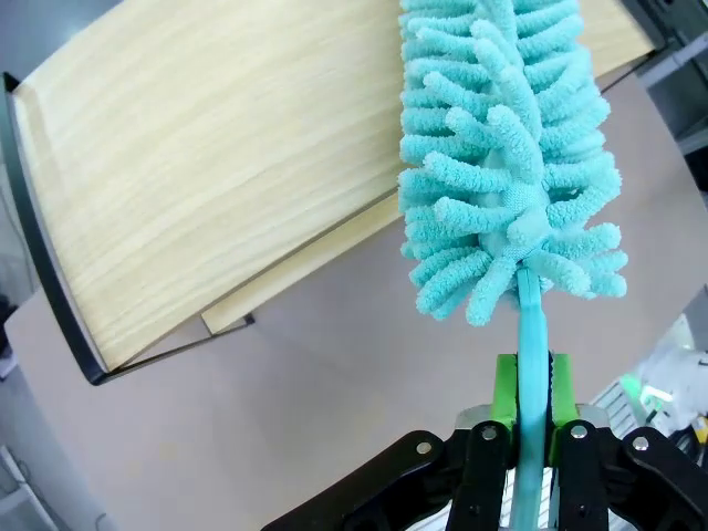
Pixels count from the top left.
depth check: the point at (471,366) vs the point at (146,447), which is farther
the point at (471,366)
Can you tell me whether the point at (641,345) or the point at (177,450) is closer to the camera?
the point at (177,450)
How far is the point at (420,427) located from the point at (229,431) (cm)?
26cm
